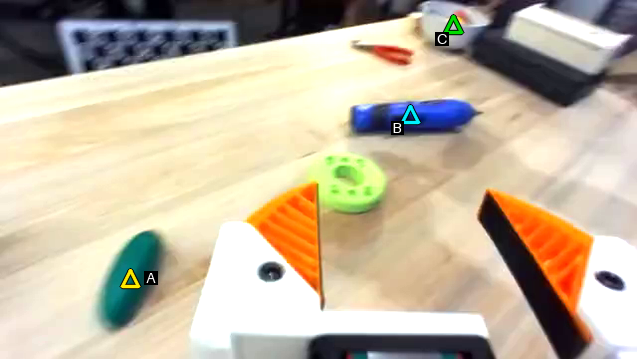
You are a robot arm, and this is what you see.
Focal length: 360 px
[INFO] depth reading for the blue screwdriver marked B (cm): 52.7
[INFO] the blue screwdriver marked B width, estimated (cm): 4.8
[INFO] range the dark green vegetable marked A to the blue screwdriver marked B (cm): 41.0
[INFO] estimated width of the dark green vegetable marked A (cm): 3.6
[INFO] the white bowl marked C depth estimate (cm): 76.5
